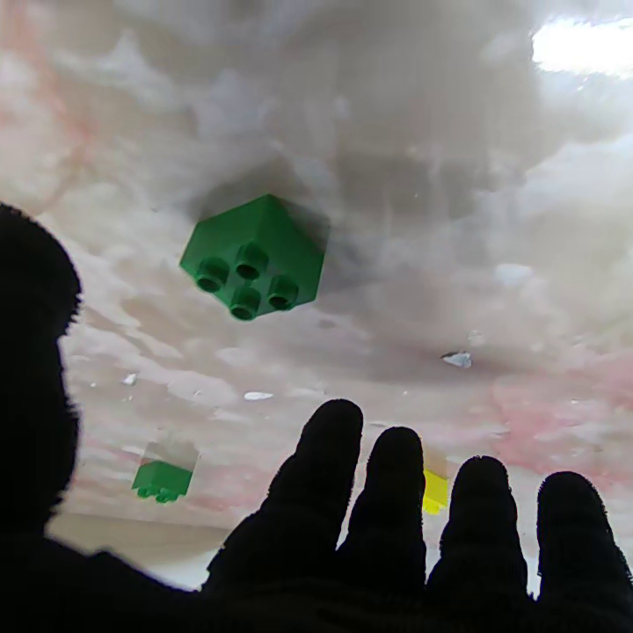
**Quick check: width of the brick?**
approx. 4.1 centimetres

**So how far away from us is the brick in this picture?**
approx. 14.0 centimetres

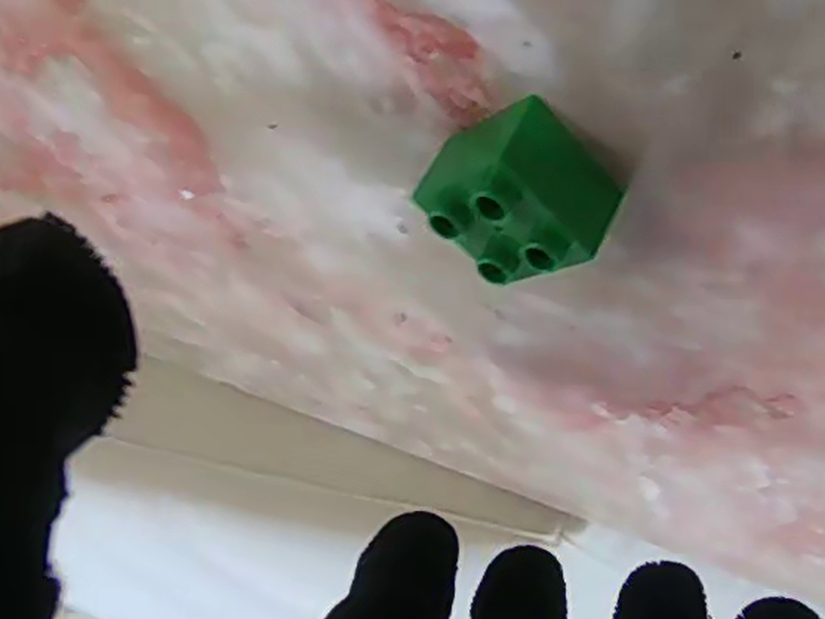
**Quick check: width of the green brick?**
approx. 4.5 centimetres

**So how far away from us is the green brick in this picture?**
approx. 17.9 centimetres

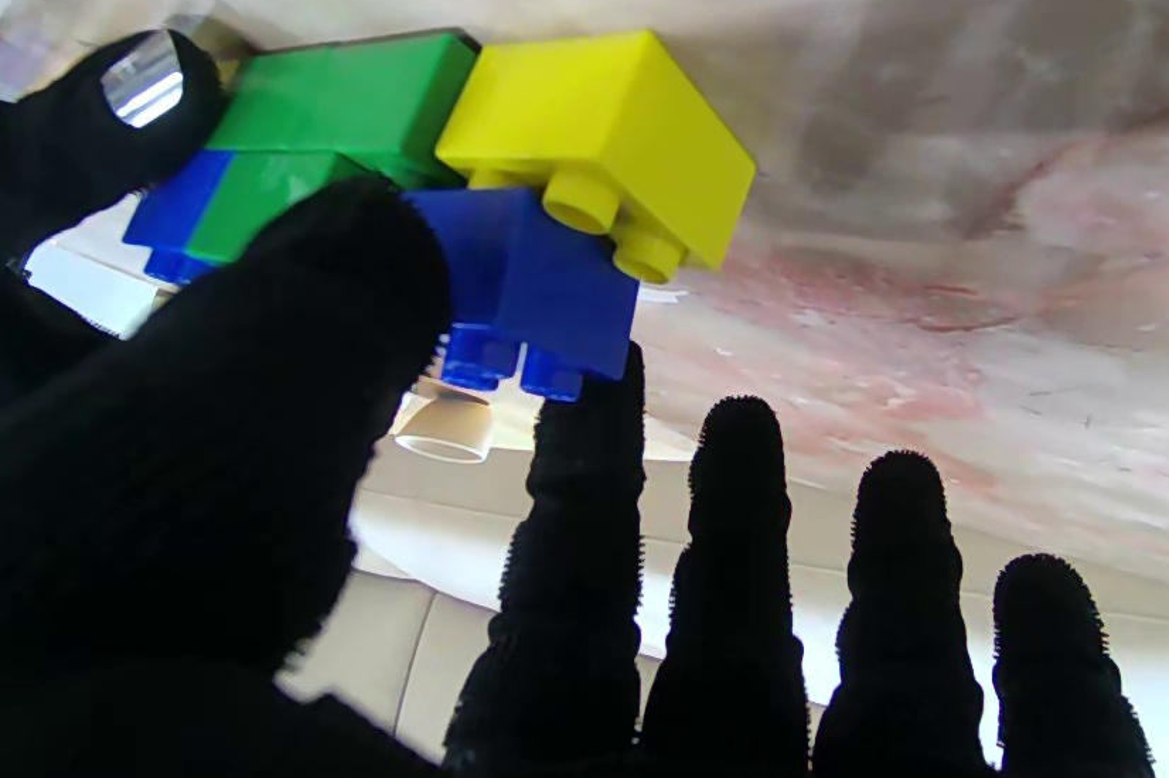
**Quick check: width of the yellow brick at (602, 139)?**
approx. 2.7 centimetres

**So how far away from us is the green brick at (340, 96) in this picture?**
approx. 12.4 centimetres

